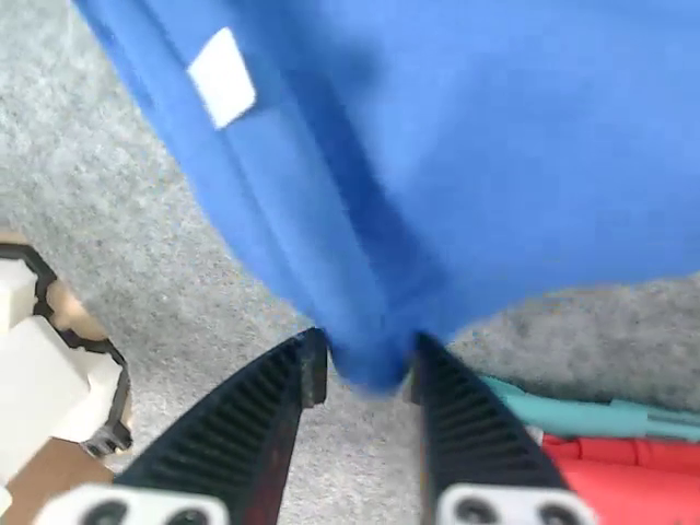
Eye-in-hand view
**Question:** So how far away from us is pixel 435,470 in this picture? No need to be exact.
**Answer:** 8 centimeters

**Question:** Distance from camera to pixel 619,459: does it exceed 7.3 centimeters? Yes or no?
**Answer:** Yes

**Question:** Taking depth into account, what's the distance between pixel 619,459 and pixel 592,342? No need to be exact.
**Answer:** 4 centimeters

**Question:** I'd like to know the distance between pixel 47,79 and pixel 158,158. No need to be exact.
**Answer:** 4 centimeters

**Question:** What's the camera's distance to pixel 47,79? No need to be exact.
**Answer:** 17 centimeters

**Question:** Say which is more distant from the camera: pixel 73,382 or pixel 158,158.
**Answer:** Pixel 73,382

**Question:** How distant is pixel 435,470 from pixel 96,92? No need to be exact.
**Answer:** 16 centimeters

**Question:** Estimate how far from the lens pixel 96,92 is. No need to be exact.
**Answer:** 17 centimeters

